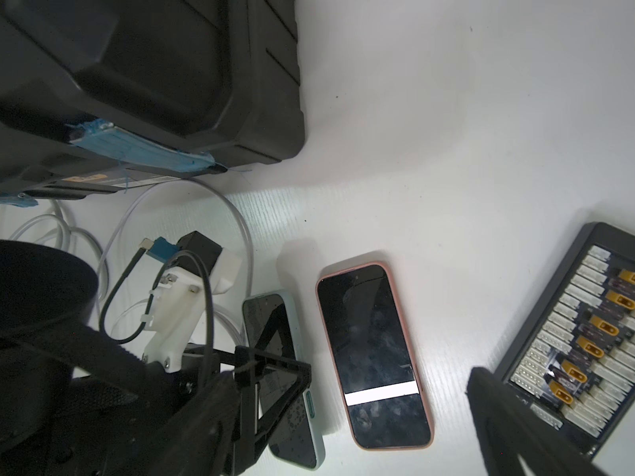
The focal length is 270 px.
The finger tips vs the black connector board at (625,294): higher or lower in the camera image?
In the camera image, the finger tips appear lower than the black connector board at (625,294).
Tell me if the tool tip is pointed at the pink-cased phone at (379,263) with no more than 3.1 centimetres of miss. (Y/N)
N
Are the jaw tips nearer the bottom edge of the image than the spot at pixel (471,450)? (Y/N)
N.
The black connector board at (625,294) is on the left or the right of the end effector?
Right, that's it.
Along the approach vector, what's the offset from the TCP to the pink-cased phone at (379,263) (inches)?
It's 5 inches.
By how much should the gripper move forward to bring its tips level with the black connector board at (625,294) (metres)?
Close to 0.08 metres.
